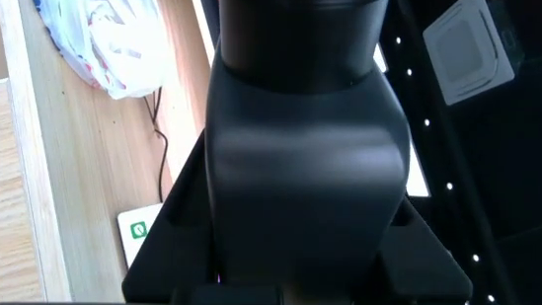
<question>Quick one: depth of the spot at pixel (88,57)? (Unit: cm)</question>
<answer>36.3 centimeters</answer>
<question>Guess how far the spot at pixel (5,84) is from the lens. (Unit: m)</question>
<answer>0.278 meters</answer>
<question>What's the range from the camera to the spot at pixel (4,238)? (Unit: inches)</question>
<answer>10.1 inches</answer>
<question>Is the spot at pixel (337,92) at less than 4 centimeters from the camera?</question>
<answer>no</answer>
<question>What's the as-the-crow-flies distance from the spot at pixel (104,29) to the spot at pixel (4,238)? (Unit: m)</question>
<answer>0.331 meters</answer>
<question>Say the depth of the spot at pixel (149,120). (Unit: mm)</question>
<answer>688 millimeters</answer>
